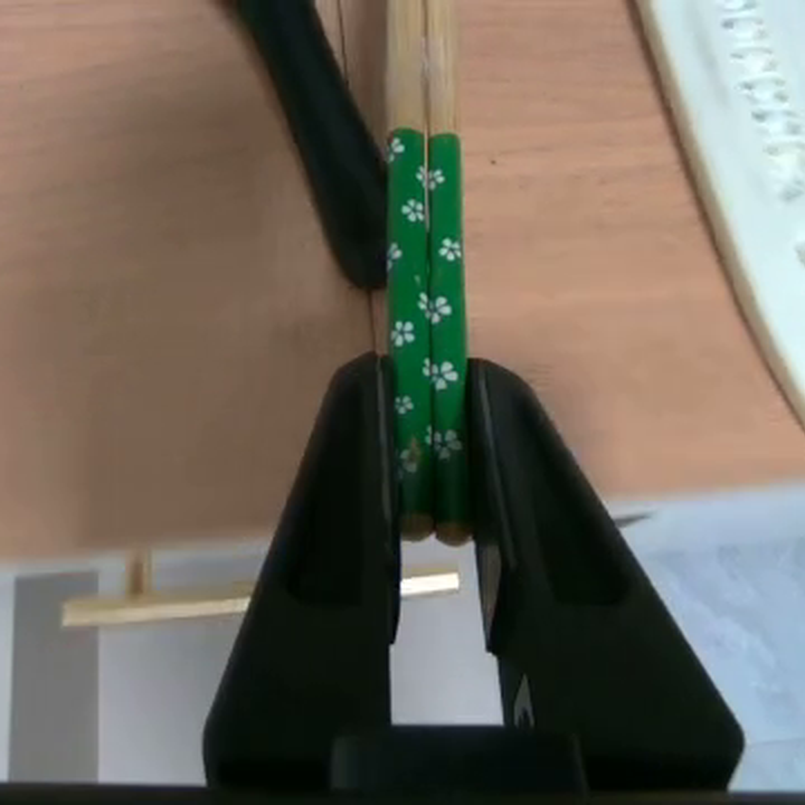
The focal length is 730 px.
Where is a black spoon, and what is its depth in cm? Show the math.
Pixel: (309, 135)
Edge pixels: (296, 146), (362, 118)
Size in pixels = √((362 - 296)² + (146 - 118)²) = 72 px
Real size ≈ 2.0 cm
Depth = focal length × real size / size in pixels = 730 × 2.0 / 72 = 20.3 cm
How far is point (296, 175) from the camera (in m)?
0.21
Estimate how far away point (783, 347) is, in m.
0.18
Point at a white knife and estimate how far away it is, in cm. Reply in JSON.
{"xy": [779, 202], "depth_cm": 19.9}
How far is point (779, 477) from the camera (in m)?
0.18
